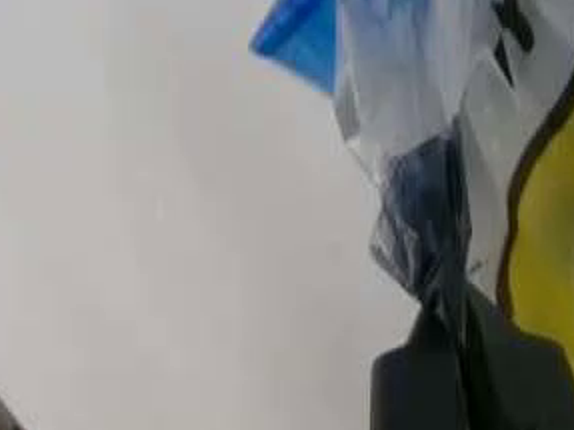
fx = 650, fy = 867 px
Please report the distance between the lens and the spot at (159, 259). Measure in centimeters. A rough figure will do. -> 60 cm
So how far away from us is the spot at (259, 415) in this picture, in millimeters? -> 599 mm
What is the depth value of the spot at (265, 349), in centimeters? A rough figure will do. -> 56 cm
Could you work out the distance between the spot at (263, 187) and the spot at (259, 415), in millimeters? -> 184 mm
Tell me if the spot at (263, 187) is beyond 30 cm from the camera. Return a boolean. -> true
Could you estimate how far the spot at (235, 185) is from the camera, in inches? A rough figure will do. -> 20 in
